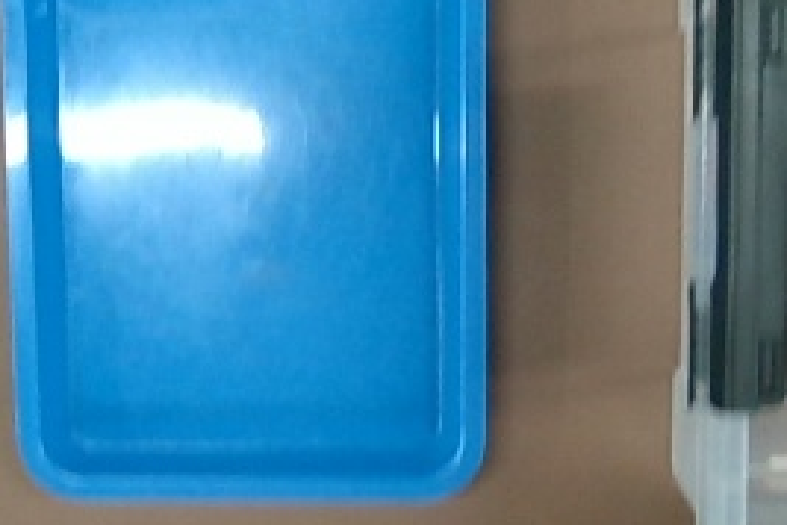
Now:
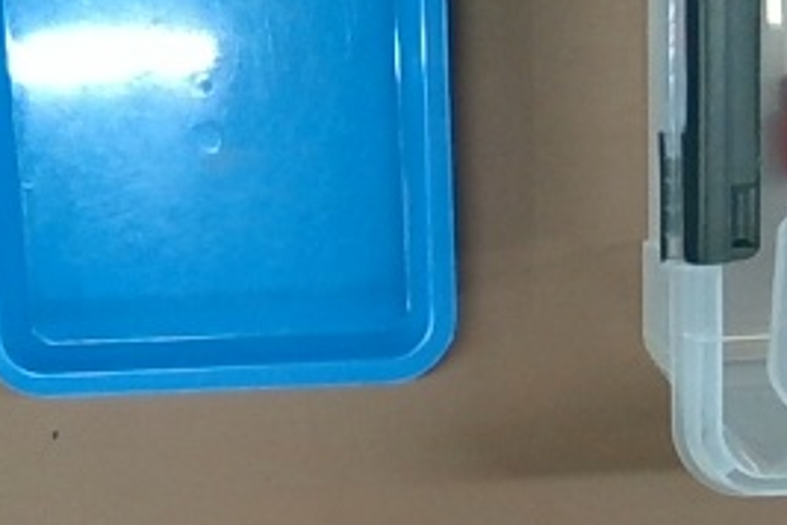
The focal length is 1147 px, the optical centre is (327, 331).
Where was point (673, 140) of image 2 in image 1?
[703, 288]
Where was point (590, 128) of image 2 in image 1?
[624, 260]
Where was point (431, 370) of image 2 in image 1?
[460, 491]
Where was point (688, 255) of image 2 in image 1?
[714, 400]
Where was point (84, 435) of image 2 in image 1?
out of view
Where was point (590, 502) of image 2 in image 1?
out of view
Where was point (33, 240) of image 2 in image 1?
[77, 345]
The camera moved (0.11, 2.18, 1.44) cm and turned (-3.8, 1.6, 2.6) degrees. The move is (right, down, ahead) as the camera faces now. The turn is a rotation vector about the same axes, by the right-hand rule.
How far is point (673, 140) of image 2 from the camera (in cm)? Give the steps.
In image 1: (703, 288)
Lens distortion: small
Corrected for the turn = (703, 288) rotated by (3.8, -1.6, -2.6) degrees = (666, 196)
Disparity in y = 196 - 140 = 56 px
Pixels from centre = 196 - 331 = -135 px
Depth = (focal length * move down - pixels from centre * move ahead) / disparity = (1147 * 2.18 - (-135) * 1.44) / 56 = (2500.46 - (-194.4)) / 56 = 2694.86 / 56 = 48.1 cm
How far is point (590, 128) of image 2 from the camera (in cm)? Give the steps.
In image 1: (624, 260)
Lens distortion: small
Corrected for the turn = (624, 260) rotated by (3.8, -1.6, -2.6) degrees = (587, 171)
Disparity in y = 171 - 128 = 43 px
Pixels from centre = 171 - 331 = -160 px
Depth = (focal length * move down - pixels from centre * move ahead) / disparity = (1147 * 2.18 - (-160) * 1.44) / 43 = (2500.46 - (-230.4)) / 43 = 2730.86 / 43 = 63.5 cm
